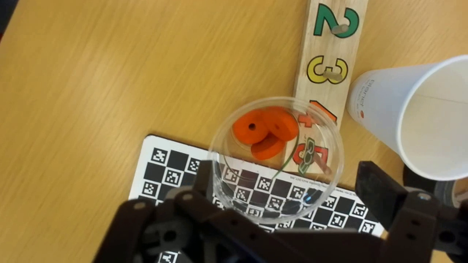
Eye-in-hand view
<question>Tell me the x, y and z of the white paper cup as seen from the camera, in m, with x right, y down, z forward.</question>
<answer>(0.173, -0.004, 0.252)</answer>
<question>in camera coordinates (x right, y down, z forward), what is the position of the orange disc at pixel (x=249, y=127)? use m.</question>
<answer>(0.014, -0.006, 0.269)</answer>
